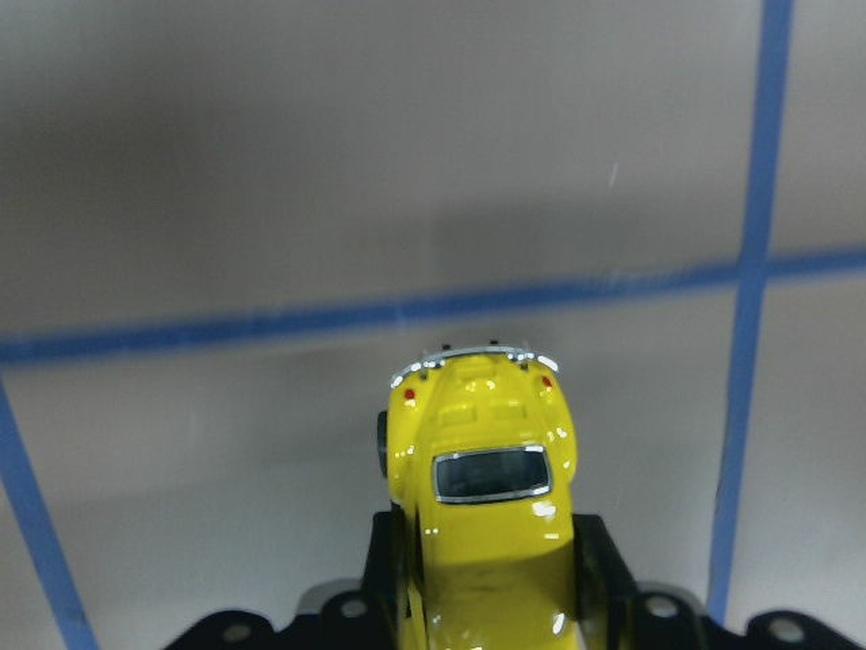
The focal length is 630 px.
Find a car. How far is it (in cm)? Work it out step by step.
Position in the image: (476, 427)
Endpoints: (390, 497), (570, 496)
Size in the image = sqrt((570 - 390)^2 + (497 - 496)^2) = 180 px
Actual size: about 4.1 cm
Depth = focal length * actual size / size in the image = 630 * 4.1 / 180 = 14.3 cm
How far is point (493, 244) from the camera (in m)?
0.199
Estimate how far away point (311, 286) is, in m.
0.195
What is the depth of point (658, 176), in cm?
20.0
